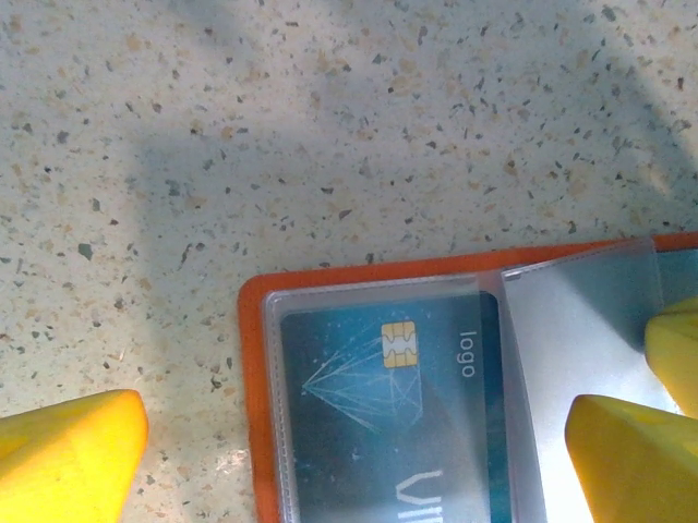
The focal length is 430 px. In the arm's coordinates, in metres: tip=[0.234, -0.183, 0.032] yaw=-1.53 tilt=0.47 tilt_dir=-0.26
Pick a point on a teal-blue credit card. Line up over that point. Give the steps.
Teal-blue credit card: pixel (382, 372)
Where the gripper would land: (344, 388)
Gap right in the image ~ 0.010 m
Gap up in the image ~ 0.005 m
Image right, in the arm's axes = (cos(yaw), sin(yaw)) = (cos(-1.53), sin(-1.53)) = (0.041, -0.999)
Image up, in the arm's axes = (-sin(yaw), cos(yaw)) = (0.999, 0.041)
Move = gap right * image right + gap up * image up = 0.010 * (0.041, -0.999) + 0.005 * (0.999, 0.041) = (0.005, -0.010) m
New position = tip + move = (0.234, -0.183) + (0.005, -0.010) = (0.239, -0.193) m
Distance to move = sqrt(0.005**2 + (-0.010)**2) = 0.011 m
Lined up before moving (within 0.02 m)? 0.011 < 0.02, so yes
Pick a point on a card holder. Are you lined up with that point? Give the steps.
Card holder: pixel (253, 361)
Where the gripper would land: (344, 388)
Gap right in the image ~ -0.024 m
Gap up in the image ~ 0.008 m
Image right, in the arm's axes = (cos(yaw), sin(yaw)) = (cos(-1.53), sin(-1.53)) = (0.041, -0.999)
Image up, in the arm's axes = (-sin(yaw), cos(yaw)) = (0.999, 0.041)
Move = gap right * image right + gap up * image up = -0.024 * (0.041, -0.999) + 0.008 * (0.999, 0.041) = (0.007, 0.024) m
New position = tip + move = (0.234, -0.183) + (0.007, 0.024) = (0.241, -0.159) m
Distance to move = sqrt(0.007**2 + 0.024**2) = 0.025 m
Lined up (within 0.02 m)? 0.025 >= 0.02, so no
